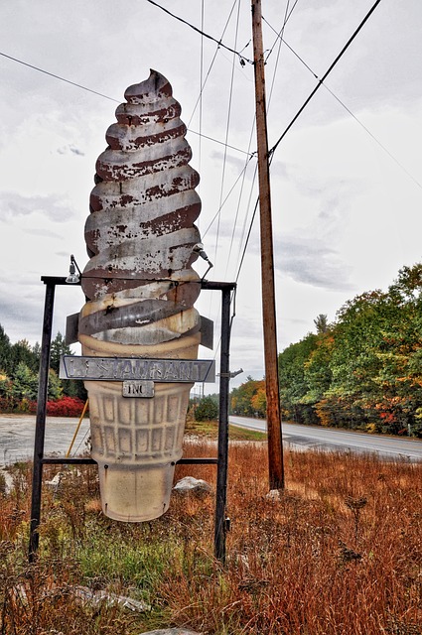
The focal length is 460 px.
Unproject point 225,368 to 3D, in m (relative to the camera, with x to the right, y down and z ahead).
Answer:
(0.14, 0.47, 4.20)

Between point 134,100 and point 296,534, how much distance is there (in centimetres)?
428

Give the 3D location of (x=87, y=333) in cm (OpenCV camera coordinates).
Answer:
(-105, 14, 392)

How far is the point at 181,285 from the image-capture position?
4027 millimetres

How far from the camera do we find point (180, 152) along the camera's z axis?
4.24m

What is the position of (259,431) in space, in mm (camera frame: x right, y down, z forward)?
(3584, 8376, 33812)

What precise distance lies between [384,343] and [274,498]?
22544 mm

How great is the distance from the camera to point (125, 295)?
392 cm

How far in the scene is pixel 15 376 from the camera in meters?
42.8

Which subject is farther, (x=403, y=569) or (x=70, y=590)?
(x=403, y=569)

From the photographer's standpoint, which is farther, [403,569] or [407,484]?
[407,484]

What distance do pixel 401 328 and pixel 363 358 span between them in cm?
513

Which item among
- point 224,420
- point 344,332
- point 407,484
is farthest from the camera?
point 344,332

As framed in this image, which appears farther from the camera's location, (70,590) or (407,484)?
(407,484)

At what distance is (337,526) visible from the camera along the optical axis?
4980mm

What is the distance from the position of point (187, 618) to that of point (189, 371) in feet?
5.79

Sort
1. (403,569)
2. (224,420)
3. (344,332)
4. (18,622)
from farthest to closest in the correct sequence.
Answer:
(344,332)
(224,420)
(403,569)
(18,622)

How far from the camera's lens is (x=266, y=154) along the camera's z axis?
26.8ft

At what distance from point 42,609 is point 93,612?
29 centimetres

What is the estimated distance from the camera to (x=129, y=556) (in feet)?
13.7

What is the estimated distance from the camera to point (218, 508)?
4082 mm

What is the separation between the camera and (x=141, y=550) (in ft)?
14.2

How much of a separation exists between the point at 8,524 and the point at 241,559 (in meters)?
3.18
